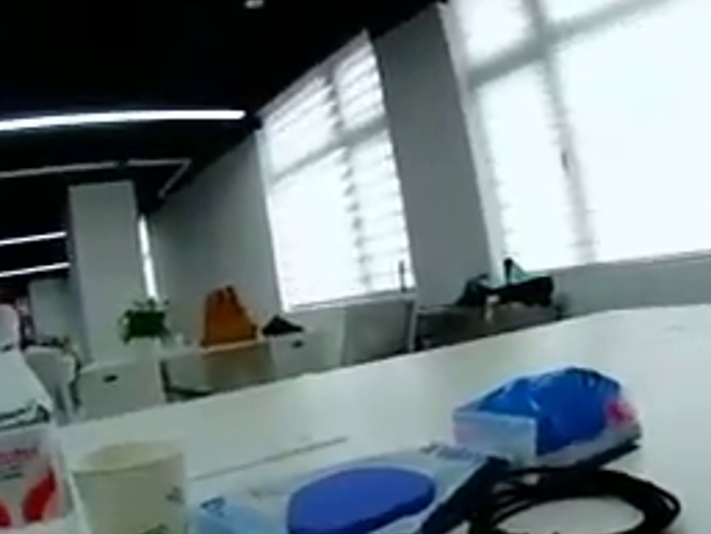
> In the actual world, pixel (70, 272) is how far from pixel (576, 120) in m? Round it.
~4.8m
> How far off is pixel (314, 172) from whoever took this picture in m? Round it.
~5.0m
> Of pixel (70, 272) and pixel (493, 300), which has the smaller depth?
pixel (493, 300)
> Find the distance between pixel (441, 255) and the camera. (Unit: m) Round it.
~3.8m
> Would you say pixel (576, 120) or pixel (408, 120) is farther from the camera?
pixel (408, 120)
